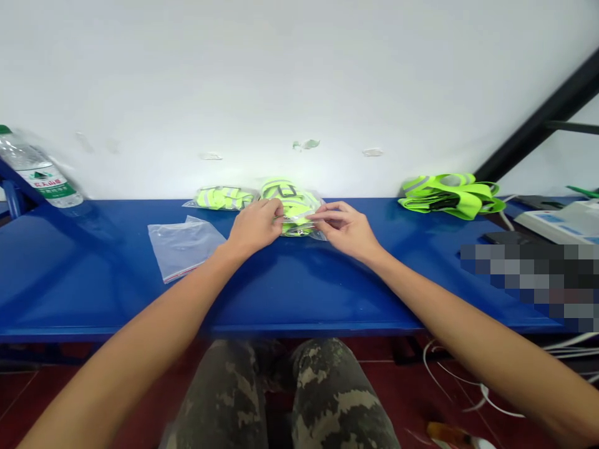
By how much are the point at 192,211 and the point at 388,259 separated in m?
0.458

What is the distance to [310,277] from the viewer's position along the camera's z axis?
1.188 ft

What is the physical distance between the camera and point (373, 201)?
0.644 meters

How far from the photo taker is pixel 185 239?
35.4 centimetres

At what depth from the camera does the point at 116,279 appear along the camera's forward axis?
0.498 m

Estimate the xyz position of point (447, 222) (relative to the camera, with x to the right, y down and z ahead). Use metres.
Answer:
(0.360, -0.007, 0.573)

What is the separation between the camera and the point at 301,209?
14.11 inches

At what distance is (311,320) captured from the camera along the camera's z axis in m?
0.297

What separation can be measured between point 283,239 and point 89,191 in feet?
1.870

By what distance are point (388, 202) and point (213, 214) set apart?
0.492m

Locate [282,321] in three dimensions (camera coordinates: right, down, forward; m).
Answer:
(-0.028, 0.189, 0.284)

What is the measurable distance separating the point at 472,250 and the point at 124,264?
0.851 meters

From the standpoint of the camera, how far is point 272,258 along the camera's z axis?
0.372m

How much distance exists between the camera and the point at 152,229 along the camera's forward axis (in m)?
0.349

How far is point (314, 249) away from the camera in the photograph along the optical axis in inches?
15.61

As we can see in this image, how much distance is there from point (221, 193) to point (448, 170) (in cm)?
57.5

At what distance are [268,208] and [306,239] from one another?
0.133 meters

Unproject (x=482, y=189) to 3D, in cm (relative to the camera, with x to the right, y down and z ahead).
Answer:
(39.2, -10.2, 52.0)
